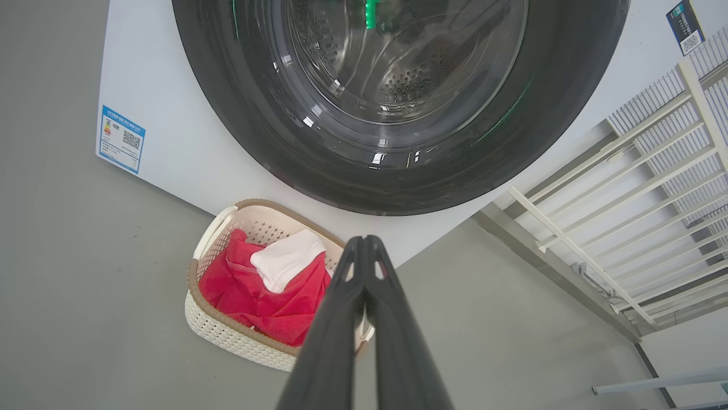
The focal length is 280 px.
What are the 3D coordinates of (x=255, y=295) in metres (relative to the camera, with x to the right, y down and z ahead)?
(-0.179, 0.125, 0.451)

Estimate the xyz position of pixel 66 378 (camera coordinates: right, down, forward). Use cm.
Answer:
(-34.9, 18.7, 29.9)

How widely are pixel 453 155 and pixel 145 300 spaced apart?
50.2cm

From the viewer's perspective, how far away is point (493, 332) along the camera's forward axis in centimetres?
103.2

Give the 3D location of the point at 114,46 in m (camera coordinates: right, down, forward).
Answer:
(-0.323, -0.221, 0.335)

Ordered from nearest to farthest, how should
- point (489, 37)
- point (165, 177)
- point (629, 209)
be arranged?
1. point (489, 37)
2. point (165, 177)
3. point (629, 209)

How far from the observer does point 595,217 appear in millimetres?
1516

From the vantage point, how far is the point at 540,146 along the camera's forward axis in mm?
365

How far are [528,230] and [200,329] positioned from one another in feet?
5.849

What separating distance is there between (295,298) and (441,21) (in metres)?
0.440

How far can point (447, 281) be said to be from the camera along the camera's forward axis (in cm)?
99.8

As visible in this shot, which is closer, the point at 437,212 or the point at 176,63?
the point at 176,63

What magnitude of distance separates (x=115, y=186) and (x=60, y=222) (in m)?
0.096

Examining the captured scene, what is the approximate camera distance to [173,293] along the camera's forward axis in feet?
1.383

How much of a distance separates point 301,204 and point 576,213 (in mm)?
1664

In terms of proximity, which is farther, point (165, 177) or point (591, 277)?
point (591, 277)

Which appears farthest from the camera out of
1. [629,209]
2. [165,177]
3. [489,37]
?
[629,209]

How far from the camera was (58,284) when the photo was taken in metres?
0.334

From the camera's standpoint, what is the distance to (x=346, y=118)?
0.435 metres

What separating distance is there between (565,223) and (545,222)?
13.7 centimetres

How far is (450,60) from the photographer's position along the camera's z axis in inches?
14.81

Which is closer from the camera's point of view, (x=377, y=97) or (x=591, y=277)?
(x=377, y=97)

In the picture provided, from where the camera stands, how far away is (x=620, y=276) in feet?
5.876
